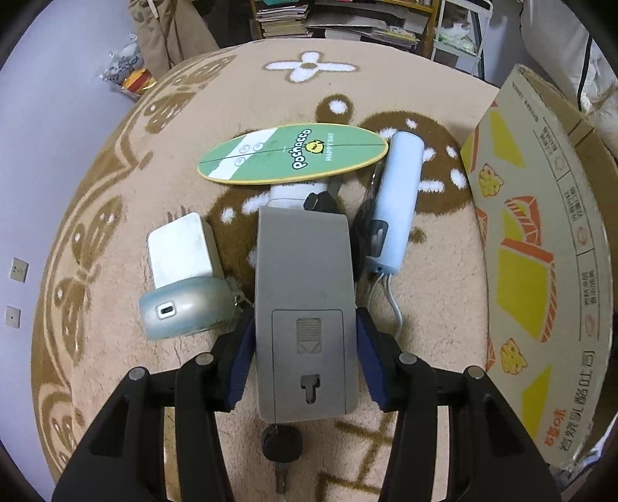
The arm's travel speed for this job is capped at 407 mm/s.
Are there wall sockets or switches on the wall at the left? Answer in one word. Yes
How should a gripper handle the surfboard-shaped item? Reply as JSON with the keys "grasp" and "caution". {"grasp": "close the fingers across its narrow width near the middle", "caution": "grip gently and lift slowly so it does not tip or disturb the items next to it"}
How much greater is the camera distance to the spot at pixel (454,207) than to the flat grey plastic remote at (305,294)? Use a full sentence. In this image, the spot at pixel (454,207) is behind the flat grey plastic remote at (305,294) by roughly 5.2 cm.
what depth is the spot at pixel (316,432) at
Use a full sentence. Looking through the camera, the spot at pixel (316,432) is about 12.5 cm away.
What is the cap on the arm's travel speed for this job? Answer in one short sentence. The arm's travel speed is capped at 407 mm/s.
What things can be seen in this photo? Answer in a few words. Grey plastic device, surfboard-shaped item, pale blue cylinder, white block, cables, cardboard box, patterned rug, gripper.
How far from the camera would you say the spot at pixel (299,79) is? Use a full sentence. Relative to the camera, the spot at pixel (299,79) sits at a depth of 21.9 cm.
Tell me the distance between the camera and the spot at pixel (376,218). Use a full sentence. Looking through the camera, the spot at pixel (376,218) is about 14.5 cm away.
